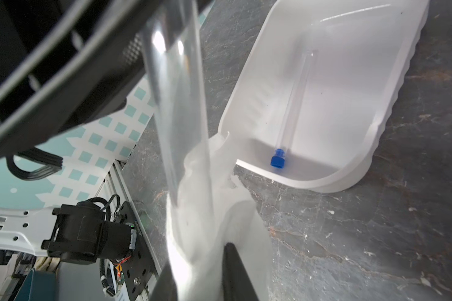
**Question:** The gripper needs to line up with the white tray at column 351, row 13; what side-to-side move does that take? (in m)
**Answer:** right by 0.194 meters

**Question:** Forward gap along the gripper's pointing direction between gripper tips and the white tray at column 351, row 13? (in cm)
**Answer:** 24.9 centimeters

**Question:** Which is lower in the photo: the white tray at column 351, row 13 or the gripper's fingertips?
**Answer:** the gripper's fingertips

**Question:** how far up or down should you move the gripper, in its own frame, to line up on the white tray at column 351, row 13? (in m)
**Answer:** up by 0.111 meters

